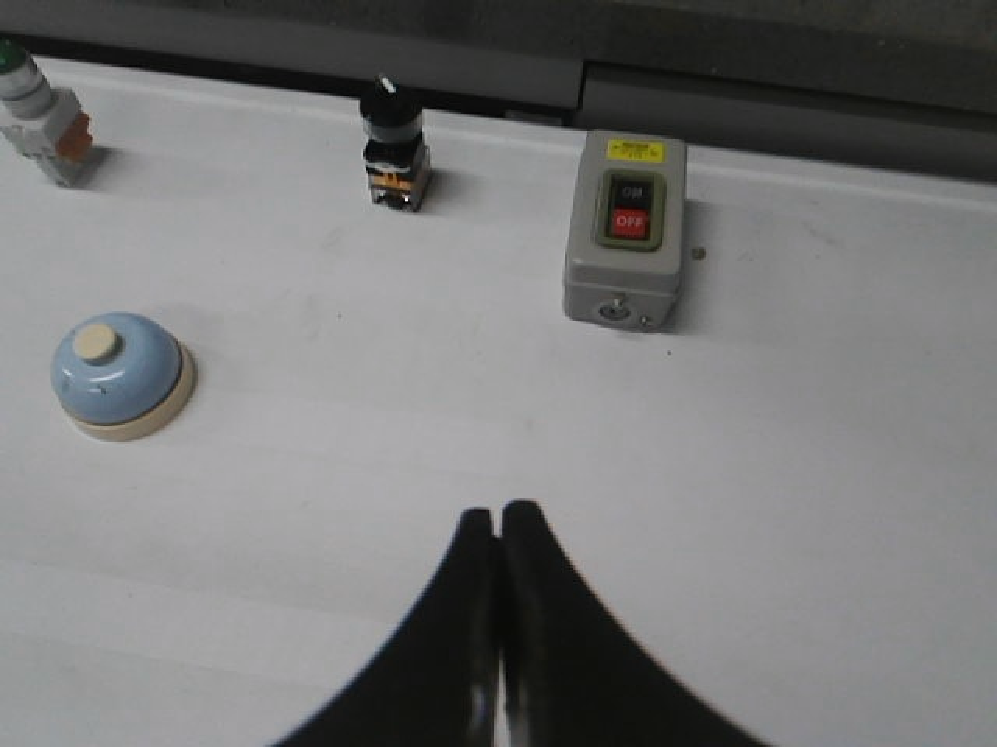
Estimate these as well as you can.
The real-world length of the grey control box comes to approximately 10.8 cm.
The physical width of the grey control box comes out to 5.6 cm.
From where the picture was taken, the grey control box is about 39.1 cm away.
